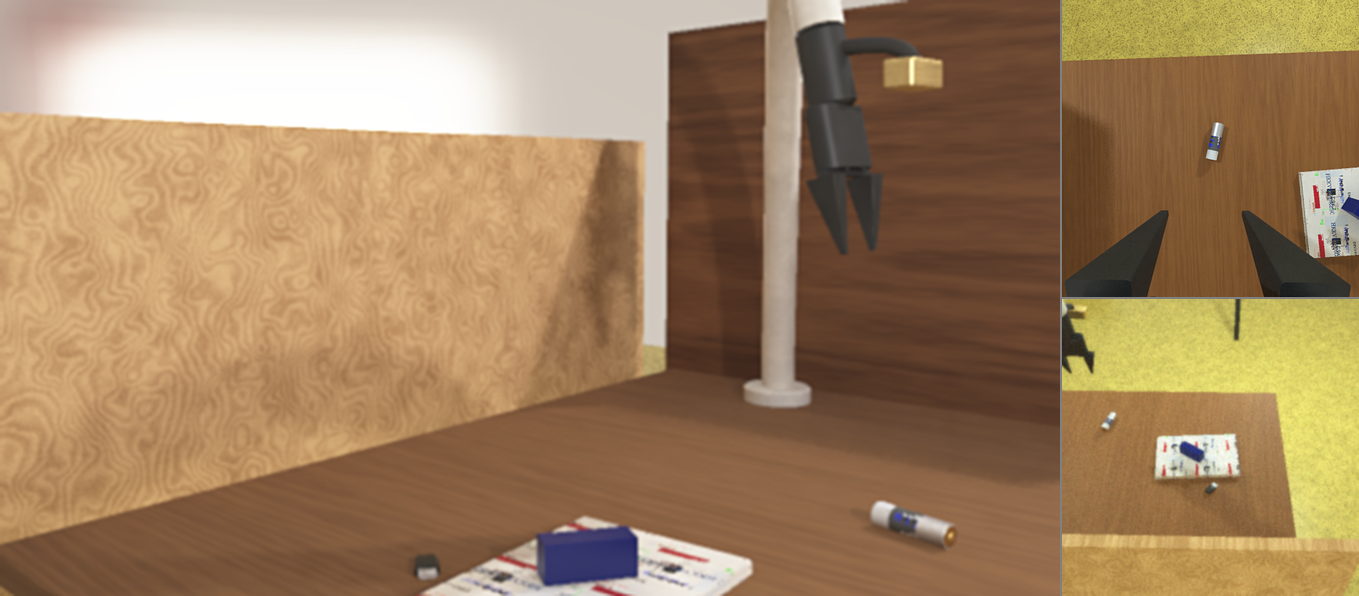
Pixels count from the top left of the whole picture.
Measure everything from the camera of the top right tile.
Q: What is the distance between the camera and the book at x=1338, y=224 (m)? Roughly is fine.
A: 0.35
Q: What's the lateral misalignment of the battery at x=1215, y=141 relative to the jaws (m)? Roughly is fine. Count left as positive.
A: -0.02
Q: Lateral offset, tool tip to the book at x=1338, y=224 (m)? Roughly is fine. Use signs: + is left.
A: -0.25
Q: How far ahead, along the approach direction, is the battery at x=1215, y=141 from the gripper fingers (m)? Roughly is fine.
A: 0.23
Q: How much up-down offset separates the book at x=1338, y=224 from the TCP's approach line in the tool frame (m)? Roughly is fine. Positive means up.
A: -0.14
